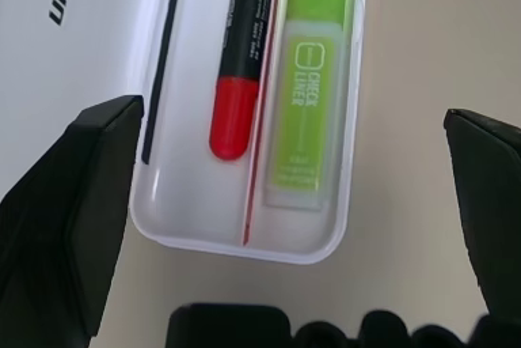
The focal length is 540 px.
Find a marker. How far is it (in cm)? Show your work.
Position in the image: (247, 25)
Edges: (227, 22), (268, 28)
Apparent size = √((268 − 227)² + (28 − 22)²) = 41 px
Physical size ≈ 1.8 cm
Distance from the camera = focal length × physical size ÷ apparent size = 540 × 1.8 ÷ 41 = 23.7 cm
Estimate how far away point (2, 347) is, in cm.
6.8
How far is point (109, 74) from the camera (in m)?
0.221
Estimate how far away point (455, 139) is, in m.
0.116
